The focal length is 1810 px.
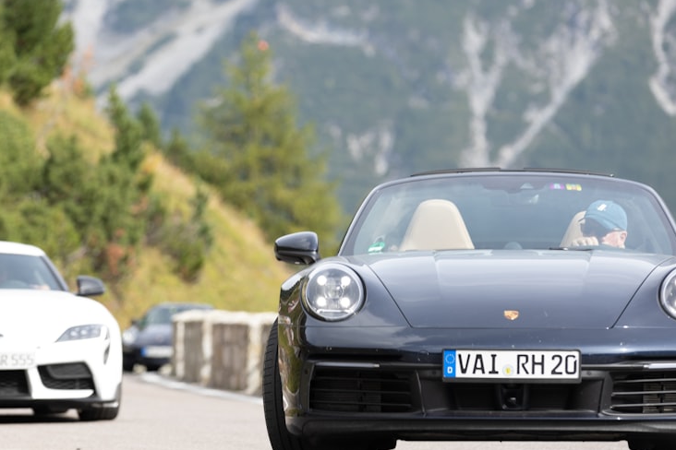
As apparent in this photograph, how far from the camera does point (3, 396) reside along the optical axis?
13.2m

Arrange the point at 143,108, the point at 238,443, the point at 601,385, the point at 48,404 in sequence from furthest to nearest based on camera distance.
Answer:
the point at 143,108 > the point at 48,404 > the point at 238,443 > the point at 601,385

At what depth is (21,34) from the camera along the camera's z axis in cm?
5040

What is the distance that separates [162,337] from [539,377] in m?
26.8

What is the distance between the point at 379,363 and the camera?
24.3 feet

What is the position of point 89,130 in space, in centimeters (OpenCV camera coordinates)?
(-789, -300, 5748)

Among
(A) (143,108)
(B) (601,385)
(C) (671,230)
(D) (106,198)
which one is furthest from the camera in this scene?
(A) (143,108)

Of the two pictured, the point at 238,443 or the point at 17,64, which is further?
the point at 17,64

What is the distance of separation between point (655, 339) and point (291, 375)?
5.05ft

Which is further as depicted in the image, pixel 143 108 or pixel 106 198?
pixel 143 108

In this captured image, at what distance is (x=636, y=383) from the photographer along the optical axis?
24.5 feet

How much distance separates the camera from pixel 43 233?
40550mm

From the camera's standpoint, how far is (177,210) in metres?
57.0

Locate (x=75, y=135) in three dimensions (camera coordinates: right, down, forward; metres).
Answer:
(-6.63, -2.27, 45.75)

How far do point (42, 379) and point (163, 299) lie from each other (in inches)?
1525

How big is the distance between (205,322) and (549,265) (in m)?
18.3

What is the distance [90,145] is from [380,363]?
162ft

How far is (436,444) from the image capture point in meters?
11.5

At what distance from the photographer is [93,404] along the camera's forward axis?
13891mm

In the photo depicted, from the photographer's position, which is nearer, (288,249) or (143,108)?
(288,249)

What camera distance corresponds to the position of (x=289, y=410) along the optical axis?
307 inches

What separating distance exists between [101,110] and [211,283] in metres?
7.75

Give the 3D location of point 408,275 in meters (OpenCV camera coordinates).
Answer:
(0.30, 0.22, 7.77)
